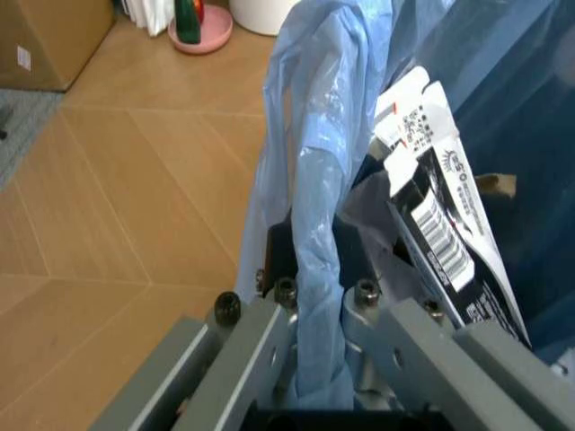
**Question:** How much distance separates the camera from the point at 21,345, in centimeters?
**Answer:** approximately 50.8 centimeters

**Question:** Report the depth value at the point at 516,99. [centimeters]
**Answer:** approximately 19.1 centimeters

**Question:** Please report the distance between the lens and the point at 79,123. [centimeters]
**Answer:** approximately 77.8 centimeters

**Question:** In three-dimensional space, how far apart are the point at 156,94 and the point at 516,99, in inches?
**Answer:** approximately 33.7 inches

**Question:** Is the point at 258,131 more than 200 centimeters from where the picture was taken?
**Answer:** no

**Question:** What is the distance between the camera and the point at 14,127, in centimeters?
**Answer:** approximately 76.8 centimeters

